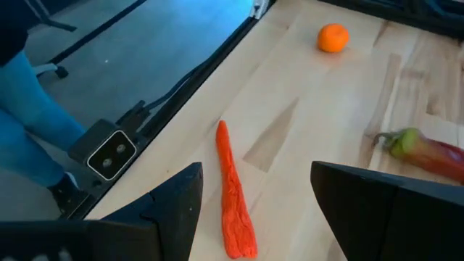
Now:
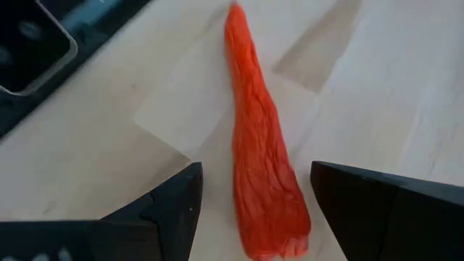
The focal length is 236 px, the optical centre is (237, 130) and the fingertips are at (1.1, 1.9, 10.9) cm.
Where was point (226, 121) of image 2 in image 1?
[218, 192]
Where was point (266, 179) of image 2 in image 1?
[236, 222]
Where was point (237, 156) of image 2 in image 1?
[223, 211]
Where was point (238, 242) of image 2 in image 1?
[223, 253]
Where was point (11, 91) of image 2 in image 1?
[107, 179]
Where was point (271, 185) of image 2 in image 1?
[237, 226]
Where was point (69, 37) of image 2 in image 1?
[132, 145]
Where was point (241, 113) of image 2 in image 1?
[225, 188]
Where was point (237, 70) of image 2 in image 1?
[222, 161]
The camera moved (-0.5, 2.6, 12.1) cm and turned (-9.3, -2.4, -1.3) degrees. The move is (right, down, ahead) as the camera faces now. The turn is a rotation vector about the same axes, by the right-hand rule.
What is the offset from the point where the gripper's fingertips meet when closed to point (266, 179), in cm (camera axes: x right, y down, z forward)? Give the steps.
Same point in image 1: (236, 222)
Lens distortion: small
Without the rotation = (236, 222) rotated by (9.3, 2.4, 1.3) degrees = (244, 180)
Shift in x = 244 − 266 = -22 px
Pixels from centre = 244 − 237 = 7 px
Depth = (focal length × move right − pixels from centre × move ahead) ÷ shift = (236 × (-0.5) − 7 × 12.1) ÷ (-22) = (-118 − 84.7) ÷ (-22) = -202.7 ÷ (-22) = 9.2 cm
Right of the camera = (x − centre x) × depth ÷ focal length = (266 − 237) × 9.2 ÷ 236 = 1.1 cm
Down from the camera = (y − centre y) × depth ÷ focal length = (179 − 130) × 9.2 ÷ 236 = 1.9 cm
From the fingertips = (right, down, depth) − fingertips = (1.1, 1.9, 9.2) − (1.1, 1.9, 10.9) = (0.0, 0.0, -1.7) cm
Would closing now pinch that exact spot? yes
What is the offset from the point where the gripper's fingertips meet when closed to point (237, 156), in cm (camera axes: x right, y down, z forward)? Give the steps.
Same point in image 1: (223, 211)
Lens distortion: small, but there's too little parallax to triangulate reliably
Estimated depth ≈ 10.5 cm
Right of the camera = (x − centre x) × depth ÷ focal length = (237 − 237) × 10.5 ÷ 236 = 0.0 cm
Down from the camera = (y − centre y) × depth ÷ focal length = (156 − 130) × 10.5 ÷ 236 = 1.2 cm
From the fingertips = (right, down, depth) − fingertips = (0.0, 1.2, 10.5) − (1.1, 1.9, 10.9) = (-1.1, -0.7, -0.4) cm
Would closing now pinch that exact spot? yes
